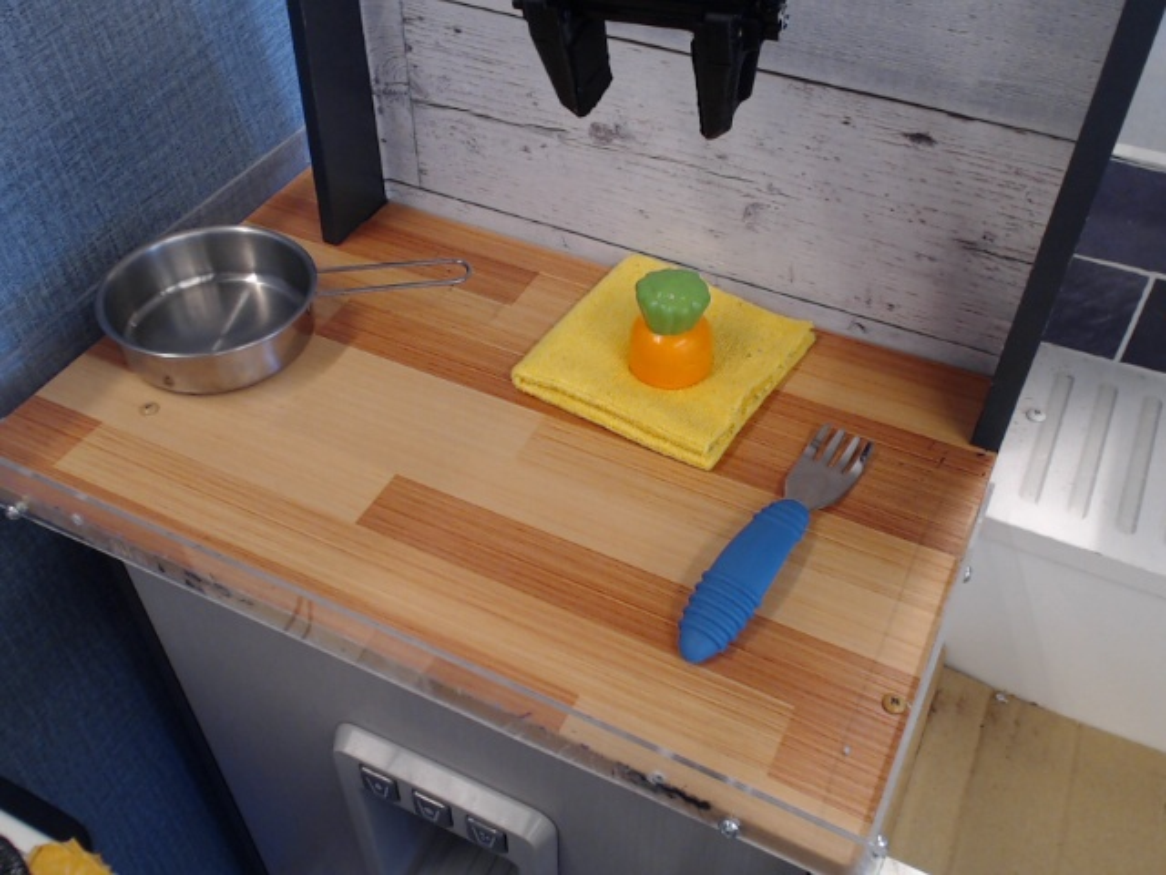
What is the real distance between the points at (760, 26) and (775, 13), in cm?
0.6
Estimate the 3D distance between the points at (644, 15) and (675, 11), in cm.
1.2
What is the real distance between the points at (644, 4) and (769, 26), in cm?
4.5
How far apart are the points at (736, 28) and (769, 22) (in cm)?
1.1
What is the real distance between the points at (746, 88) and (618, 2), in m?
0.058
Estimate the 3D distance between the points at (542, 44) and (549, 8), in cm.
1.7
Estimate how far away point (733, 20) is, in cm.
36.3
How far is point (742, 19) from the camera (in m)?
0.368
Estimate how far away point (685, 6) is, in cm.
37.5
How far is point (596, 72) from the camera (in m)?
0.427
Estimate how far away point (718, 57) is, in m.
0.373
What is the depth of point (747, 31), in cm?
37.1
